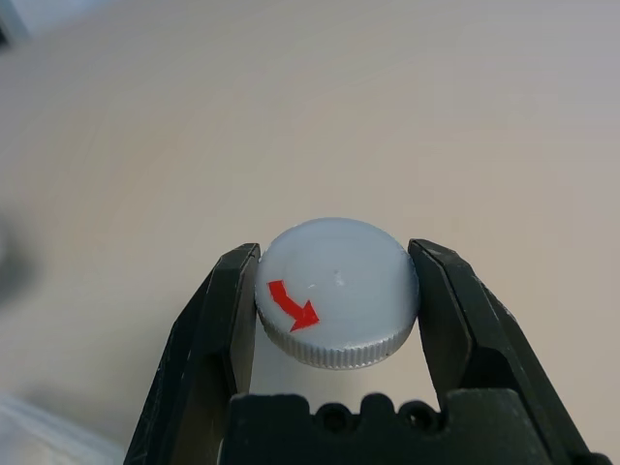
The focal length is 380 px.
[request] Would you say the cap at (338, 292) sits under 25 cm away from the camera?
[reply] yep
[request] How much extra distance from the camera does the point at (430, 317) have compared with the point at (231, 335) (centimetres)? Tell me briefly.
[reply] Close to 2.2 cm.
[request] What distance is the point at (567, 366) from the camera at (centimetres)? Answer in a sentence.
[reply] I'd say 20.1 cm.
